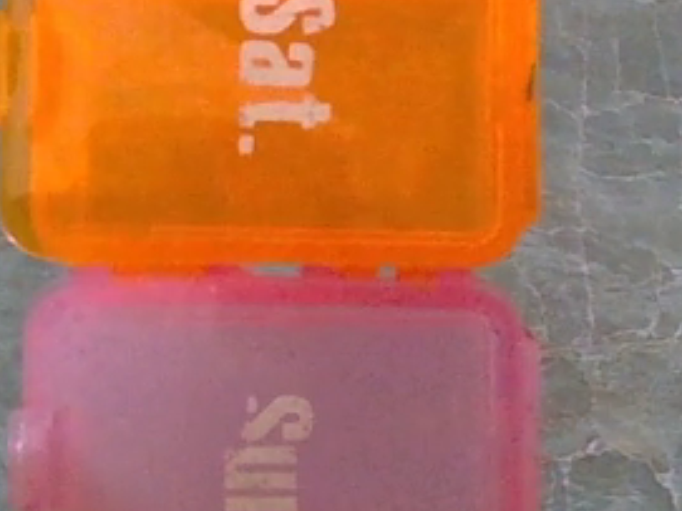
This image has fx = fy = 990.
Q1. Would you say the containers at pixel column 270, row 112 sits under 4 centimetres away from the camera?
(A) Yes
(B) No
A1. (B) No

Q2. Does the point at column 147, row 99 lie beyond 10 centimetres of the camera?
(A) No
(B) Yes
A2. (A) No

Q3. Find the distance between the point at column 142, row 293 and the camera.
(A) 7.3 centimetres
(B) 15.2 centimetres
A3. (A) 7.3 centimetres

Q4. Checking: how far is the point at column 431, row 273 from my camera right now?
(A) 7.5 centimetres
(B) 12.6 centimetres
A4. (A) 7.5 centimetres

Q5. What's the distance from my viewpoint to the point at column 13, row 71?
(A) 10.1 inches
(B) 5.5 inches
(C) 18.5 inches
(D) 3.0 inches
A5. (D) 3.0 inches

